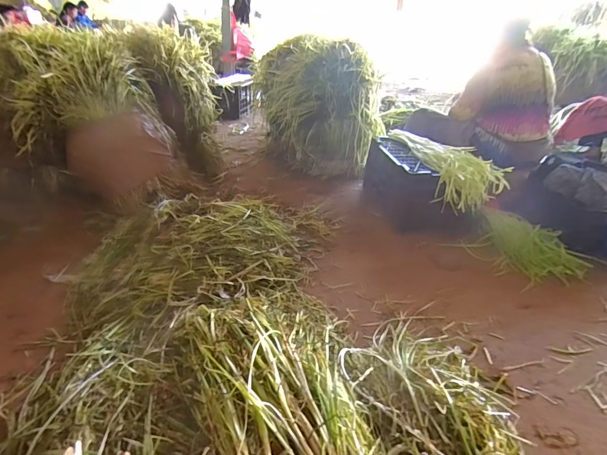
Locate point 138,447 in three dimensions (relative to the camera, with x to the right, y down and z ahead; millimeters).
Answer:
(-302, 401, 652)

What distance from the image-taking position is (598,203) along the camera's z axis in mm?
1351

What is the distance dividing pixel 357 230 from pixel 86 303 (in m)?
1.009

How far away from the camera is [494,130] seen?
1640 millimetres

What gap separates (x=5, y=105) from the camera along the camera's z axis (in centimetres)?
140.3

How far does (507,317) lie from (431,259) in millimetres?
292

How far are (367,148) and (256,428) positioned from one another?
4.629ft

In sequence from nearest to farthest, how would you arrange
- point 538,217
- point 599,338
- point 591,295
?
1. point 599,338
2. point 591,295
3. point 538,217

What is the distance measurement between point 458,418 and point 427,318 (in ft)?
1.241

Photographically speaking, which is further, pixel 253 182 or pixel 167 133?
pixel 253 182

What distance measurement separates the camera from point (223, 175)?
1.864 meters

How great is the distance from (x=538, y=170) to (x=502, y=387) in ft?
3.246

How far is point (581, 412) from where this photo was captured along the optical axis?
920 mm

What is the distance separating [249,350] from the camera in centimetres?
77.3

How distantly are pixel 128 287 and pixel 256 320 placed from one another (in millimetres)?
463

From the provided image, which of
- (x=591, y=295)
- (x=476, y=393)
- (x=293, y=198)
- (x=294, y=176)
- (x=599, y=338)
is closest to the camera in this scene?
(x=476, y=393)

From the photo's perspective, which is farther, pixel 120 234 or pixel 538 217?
pixel 538 217

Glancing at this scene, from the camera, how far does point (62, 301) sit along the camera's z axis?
1.123 meters

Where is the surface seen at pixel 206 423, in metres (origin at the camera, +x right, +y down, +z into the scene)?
(-0.186, 0.371, 0.689)

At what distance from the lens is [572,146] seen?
2.157 meters

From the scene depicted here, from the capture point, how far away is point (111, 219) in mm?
1476

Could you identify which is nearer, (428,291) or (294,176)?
(428,291)

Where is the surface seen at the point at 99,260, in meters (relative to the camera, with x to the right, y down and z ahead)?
(-0.689, 0.110, 1.194)
